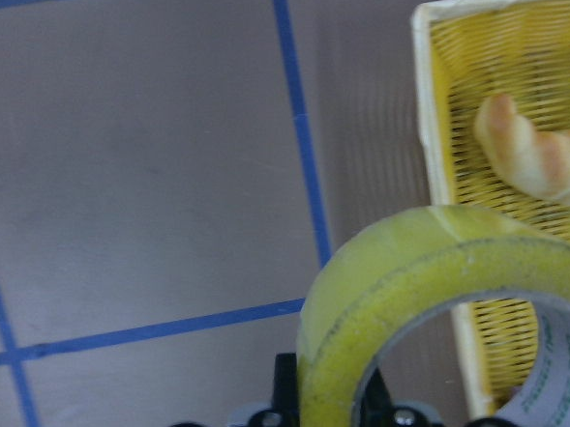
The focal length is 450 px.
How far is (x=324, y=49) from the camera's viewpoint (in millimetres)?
310

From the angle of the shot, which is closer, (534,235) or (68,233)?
(534,235)

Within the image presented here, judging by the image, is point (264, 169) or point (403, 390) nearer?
point (264, 169)

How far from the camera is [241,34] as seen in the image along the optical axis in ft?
1.00

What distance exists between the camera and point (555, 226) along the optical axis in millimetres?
331

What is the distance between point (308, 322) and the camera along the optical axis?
0.15m

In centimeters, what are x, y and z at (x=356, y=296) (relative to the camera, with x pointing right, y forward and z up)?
(2.0, 12.2, -2.3)

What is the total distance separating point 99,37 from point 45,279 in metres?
0.17

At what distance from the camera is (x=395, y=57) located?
12.33 inches

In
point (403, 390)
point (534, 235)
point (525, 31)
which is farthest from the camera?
point (403, 390)

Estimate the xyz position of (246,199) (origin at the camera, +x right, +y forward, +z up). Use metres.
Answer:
(-0.028, 0.321, 0.010)

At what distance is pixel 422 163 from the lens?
324 millimetres

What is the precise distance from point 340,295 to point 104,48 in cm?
25.6

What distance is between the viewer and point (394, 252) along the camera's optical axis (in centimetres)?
13.0

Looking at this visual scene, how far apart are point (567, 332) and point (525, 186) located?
0.17 metres

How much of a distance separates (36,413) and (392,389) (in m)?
0.27

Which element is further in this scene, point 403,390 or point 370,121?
point 403,390

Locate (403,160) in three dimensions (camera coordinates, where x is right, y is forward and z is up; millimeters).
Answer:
(85, 323, 38)

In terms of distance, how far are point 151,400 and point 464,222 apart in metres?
0.29

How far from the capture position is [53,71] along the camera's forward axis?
0.30 meters

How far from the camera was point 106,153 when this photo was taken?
0.31 m

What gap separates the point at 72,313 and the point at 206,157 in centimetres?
14.9

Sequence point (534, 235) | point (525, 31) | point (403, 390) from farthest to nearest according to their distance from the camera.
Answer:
point (403, 390) → point (525, 31) → point (534, 235)
